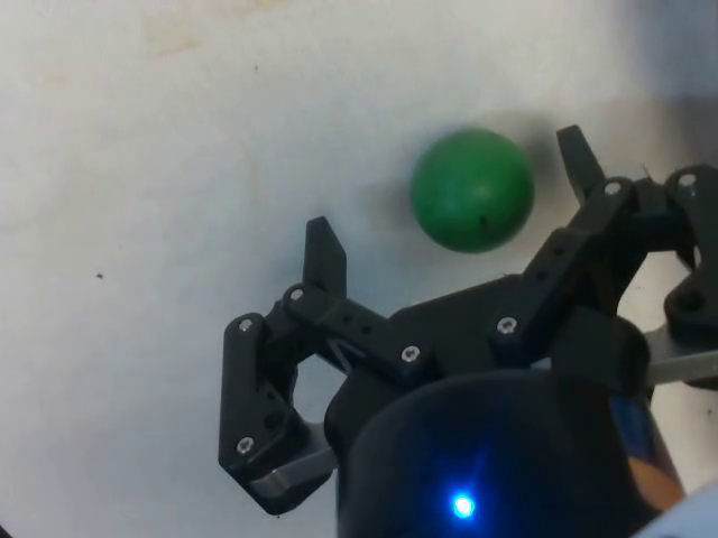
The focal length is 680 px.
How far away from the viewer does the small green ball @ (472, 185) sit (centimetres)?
Around 22.4 centimetres
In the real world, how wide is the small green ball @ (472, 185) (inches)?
Around 1.7 inches
